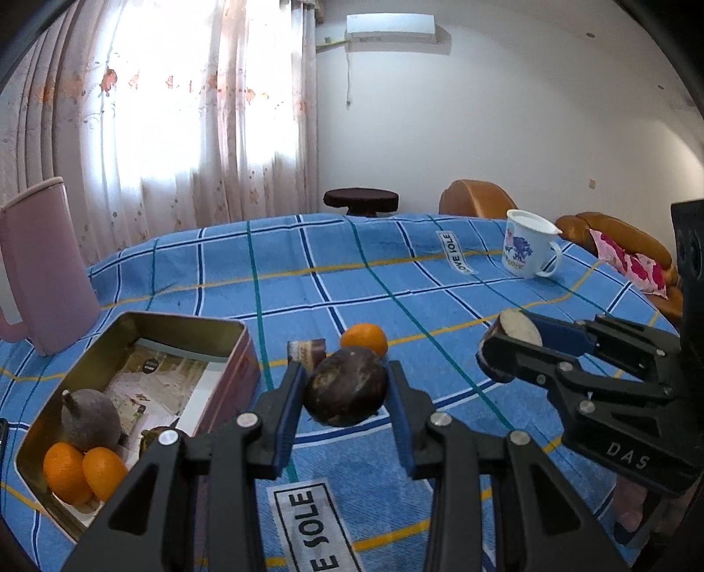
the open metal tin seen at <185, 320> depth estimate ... 7.8 inches
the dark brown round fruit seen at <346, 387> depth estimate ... 3.9 inches
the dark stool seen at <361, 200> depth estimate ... 75.8 inches
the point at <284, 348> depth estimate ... 9.4 inches
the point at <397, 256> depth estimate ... 15.5 inches
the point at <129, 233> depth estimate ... 30.2 inches
